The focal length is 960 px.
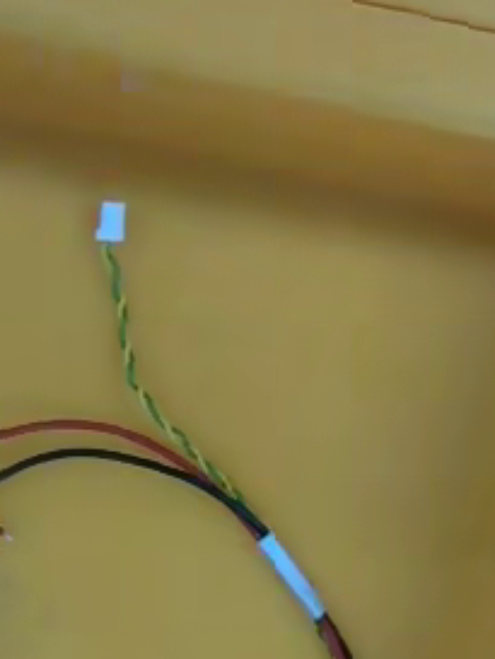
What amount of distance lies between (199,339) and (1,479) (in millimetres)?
54

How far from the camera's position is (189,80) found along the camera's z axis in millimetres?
148

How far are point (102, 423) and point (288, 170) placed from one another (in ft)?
0.220

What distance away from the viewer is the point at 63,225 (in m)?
0.207

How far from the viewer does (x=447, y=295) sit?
0.218m

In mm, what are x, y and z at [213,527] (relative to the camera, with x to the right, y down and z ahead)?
(-8, 46, 216)

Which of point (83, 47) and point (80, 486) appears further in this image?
point (80, 486)

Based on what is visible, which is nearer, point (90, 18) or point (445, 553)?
point (90, 18)

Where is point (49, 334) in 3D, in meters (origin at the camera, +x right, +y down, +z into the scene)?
(-0.043, 0.001, 0.208)

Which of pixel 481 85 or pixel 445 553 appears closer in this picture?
pixel 481 85

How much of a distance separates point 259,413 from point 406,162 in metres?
0.065

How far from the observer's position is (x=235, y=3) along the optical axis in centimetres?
14.5

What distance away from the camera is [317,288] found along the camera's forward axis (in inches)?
8.43

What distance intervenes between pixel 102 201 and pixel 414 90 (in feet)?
0.266

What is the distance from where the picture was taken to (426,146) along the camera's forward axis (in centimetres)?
16.3

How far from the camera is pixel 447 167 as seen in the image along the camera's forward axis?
0.582 ft

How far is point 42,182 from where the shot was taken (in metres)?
0.205

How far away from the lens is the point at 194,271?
0.692 ft

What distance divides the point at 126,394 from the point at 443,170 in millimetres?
81

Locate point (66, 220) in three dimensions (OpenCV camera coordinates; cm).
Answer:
(-3.8, -2.2, 20.7)
